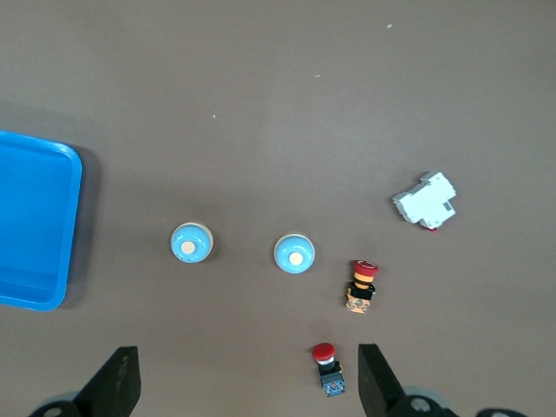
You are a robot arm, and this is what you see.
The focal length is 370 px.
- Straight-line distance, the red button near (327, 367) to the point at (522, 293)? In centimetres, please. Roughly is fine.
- 34 cm
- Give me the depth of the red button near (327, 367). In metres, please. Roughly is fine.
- 0.60 m
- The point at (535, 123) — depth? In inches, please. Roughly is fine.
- 23 in
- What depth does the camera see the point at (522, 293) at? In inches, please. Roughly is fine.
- 24 in
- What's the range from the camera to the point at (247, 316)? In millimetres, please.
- 607 mm
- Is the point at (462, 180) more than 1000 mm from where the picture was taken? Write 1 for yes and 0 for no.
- 0
